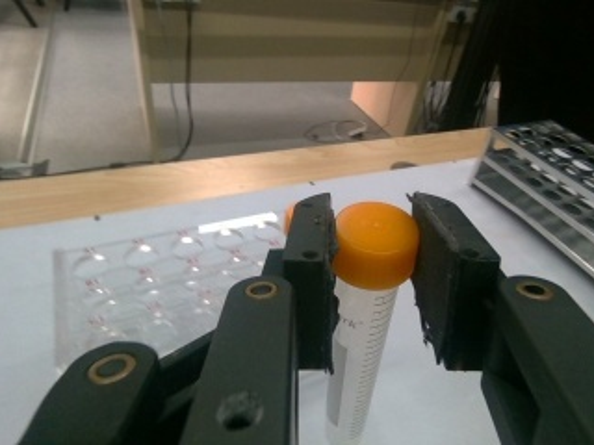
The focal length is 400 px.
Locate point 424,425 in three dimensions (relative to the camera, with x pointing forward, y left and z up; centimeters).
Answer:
(23.5, -7.6, -12.2)

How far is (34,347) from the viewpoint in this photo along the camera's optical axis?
0.26 meters

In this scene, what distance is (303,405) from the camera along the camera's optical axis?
24.0cm

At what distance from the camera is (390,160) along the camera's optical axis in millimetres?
519

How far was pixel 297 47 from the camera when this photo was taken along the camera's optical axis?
147.7 centimetres

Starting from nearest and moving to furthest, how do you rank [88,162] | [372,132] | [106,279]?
1. [106,279]
2. [88,162]
3. [372,132]

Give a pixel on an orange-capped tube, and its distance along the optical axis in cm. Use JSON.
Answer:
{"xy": [374, 279], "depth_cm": 9.7}

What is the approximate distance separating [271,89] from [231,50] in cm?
97.1

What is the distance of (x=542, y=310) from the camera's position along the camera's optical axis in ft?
0.20

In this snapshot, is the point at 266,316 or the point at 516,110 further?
the point at 516,110

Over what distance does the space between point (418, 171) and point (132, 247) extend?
34.0 cm

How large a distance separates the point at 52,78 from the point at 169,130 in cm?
83.0

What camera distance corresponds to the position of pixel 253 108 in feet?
7.01

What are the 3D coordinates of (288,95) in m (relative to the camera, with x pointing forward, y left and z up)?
(2.325, 0.044, 0.730)

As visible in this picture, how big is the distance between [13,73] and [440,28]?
206.1cm

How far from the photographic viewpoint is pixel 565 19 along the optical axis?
1.07 meters

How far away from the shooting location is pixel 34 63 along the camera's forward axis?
224.6 centimetres

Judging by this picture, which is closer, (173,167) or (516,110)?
(173,167)
